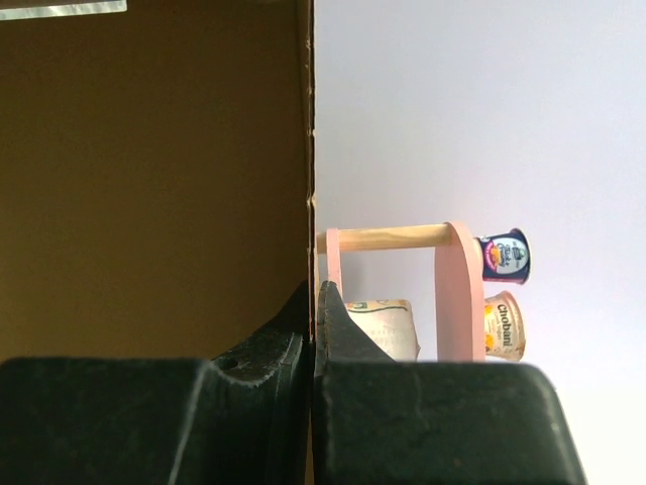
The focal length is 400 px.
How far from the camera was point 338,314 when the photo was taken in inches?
4.12

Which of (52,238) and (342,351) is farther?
(52,238)

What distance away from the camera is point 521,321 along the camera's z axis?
0.496 m

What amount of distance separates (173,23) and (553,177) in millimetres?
643

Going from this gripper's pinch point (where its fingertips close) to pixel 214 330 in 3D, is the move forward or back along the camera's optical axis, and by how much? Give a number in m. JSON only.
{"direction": "forward", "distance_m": 0.019}

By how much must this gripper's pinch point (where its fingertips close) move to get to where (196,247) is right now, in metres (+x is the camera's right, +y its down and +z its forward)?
(-0.052, -0.016, 0.020)

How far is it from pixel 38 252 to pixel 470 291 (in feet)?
1.370

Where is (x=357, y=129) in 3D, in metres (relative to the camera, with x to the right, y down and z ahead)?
(0.042, -0.171, 0.616)

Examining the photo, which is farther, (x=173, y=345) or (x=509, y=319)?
(x=509, y=319)

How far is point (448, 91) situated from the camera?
1.932 feet

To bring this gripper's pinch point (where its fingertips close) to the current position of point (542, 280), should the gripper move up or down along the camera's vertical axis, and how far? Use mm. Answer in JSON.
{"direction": "down", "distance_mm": 55}

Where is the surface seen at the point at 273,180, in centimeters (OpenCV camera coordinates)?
(-2.4, -2.5, 16.4)

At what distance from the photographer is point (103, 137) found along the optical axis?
0.172m

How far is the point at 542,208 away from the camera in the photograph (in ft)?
2.184

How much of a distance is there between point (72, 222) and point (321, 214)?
1.692ft

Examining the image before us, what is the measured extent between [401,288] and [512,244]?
0.280m

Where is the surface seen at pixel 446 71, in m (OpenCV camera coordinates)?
(0.170, -0.247, 0.577)

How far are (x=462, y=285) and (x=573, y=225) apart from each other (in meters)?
0.321

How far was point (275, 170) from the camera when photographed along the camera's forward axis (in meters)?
0.164

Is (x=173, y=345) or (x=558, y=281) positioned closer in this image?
(x=173, y=345)

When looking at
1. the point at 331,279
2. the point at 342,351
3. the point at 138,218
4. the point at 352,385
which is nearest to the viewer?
the point at 352,385

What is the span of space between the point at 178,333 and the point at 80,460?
151 mm

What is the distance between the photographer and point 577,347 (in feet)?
2.549

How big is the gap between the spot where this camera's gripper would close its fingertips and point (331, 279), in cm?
31.9

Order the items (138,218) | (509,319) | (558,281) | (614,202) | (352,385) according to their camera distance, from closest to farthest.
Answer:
(352,385) < (138,218) < (509,319) < (614,202) < (558,281)

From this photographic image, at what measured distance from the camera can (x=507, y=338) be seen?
497mm

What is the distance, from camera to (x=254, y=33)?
0.537 ft
